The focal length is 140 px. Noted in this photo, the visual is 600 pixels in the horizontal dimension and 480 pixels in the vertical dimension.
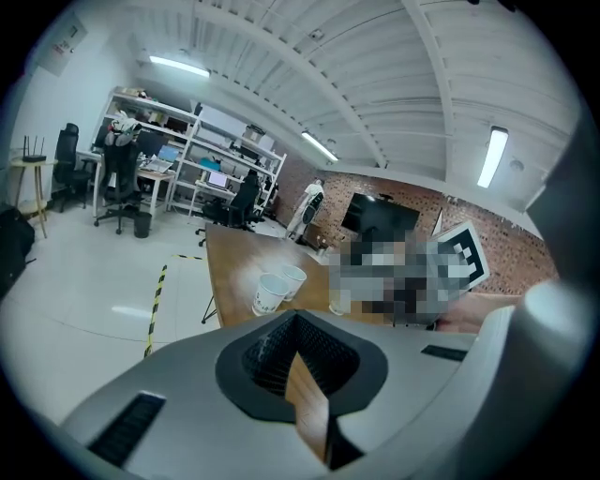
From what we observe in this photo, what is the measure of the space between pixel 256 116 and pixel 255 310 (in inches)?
153.95

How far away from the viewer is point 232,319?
26.1 cm

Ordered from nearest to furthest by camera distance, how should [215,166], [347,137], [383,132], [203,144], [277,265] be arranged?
[277,265] < [383,132] < [203,144] < [215,166] < [347,137]

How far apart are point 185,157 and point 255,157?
1.79 meters

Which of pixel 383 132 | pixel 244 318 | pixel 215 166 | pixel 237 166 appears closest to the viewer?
pixel 244 318

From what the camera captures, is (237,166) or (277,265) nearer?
(277,265)

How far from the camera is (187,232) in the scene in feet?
5.98

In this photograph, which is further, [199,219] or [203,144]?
[199,219]

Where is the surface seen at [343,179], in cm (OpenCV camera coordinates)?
(141.0, -166.6, 392.7)

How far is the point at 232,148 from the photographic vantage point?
9.323 ft

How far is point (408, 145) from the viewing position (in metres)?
2.04

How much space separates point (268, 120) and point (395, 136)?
2844 mm

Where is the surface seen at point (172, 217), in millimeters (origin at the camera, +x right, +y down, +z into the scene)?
(-2167, -323, 1999)

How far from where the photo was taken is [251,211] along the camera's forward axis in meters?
2.52

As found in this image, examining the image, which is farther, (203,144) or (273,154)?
(273,154)

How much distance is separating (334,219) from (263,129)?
9.856ft

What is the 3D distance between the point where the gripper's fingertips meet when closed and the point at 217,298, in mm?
284

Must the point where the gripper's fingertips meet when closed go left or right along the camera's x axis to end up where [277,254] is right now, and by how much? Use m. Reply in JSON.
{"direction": "left", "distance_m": 0.099}

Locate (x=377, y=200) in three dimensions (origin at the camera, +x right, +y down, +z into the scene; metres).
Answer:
(1.418, -0.619, 2.237)

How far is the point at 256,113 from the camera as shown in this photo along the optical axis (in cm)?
265.3

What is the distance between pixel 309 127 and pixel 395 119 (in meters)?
2.09

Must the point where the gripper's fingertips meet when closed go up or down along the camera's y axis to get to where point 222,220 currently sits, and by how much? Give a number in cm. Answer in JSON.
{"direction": "up", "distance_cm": 25.8}

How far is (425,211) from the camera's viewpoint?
2.19 m

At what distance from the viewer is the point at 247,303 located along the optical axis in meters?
0.32

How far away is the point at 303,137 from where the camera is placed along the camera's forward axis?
131.33 inches

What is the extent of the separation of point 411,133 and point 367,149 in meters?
1.62

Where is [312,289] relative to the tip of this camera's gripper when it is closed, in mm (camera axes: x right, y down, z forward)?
(56, 154, 413)
